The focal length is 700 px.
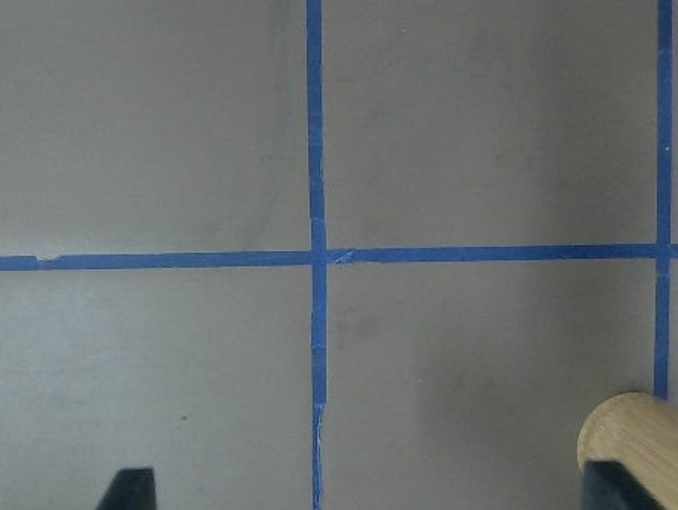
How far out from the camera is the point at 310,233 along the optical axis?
1.544 feet

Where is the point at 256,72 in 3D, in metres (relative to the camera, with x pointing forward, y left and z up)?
(0.458, 0.055, 0.121)

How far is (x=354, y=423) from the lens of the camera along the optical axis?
1.592 feet

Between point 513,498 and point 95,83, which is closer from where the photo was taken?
point 95,83

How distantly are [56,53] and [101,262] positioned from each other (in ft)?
0.46

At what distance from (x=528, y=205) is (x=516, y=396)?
0.13 m

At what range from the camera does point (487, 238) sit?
0.48m

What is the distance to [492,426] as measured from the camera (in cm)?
49.1

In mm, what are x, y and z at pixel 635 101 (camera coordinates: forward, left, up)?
(474, -199, 103)

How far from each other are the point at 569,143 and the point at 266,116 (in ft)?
0.67

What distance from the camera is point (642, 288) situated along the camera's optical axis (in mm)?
487

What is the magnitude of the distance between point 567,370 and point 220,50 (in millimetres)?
320

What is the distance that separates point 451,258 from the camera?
47.7 cm

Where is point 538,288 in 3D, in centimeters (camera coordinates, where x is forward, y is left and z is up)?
(48.3, -13.6, -2.2)

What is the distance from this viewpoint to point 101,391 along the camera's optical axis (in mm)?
474

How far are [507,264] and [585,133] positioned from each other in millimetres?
102

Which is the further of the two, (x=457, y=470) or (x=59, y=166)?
(x=457, y=470)

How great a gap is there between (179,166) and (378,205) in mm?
135

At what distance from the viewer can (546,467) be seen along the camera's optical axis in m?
0.50

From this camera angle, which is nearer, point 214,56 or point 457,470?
point 214,56

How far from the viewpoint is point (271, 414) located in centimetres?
48.2
